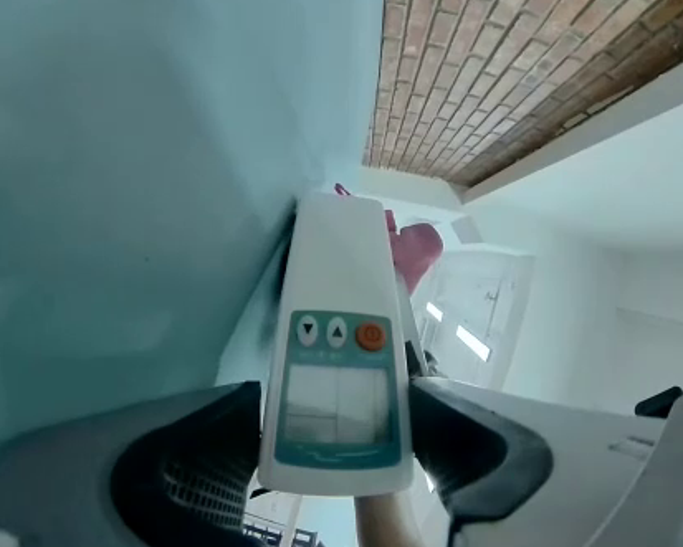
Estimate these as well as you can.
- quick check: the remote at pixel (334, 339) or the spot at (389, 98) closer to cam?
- The remote at pixel (334, 339) is the nearer one.
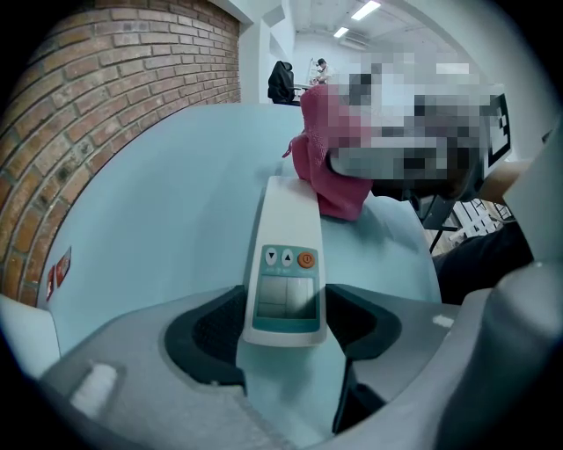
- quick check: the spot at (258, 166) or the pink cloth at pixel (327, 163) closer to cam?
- The pink cloth at pixel (327, 163) is the nearer one.
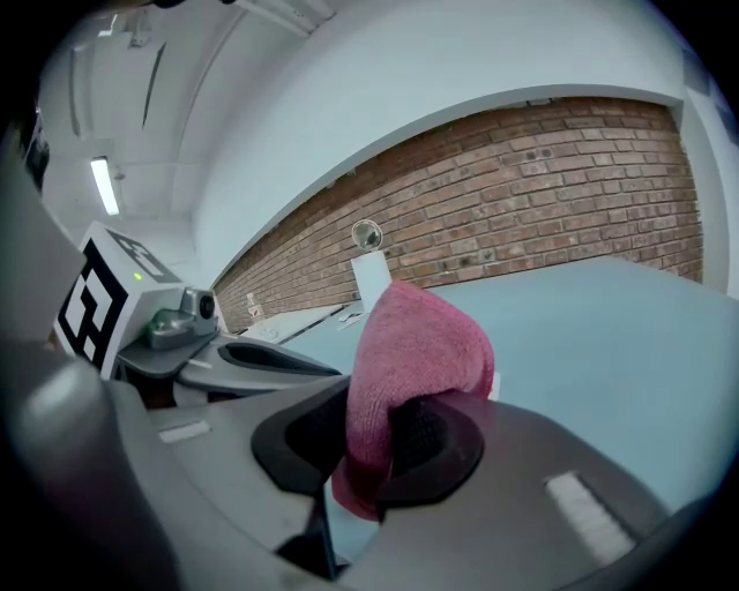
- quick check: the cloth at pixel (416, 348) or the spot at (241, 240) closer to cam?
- The cloth at pixel (416, 348) is the nearer one.
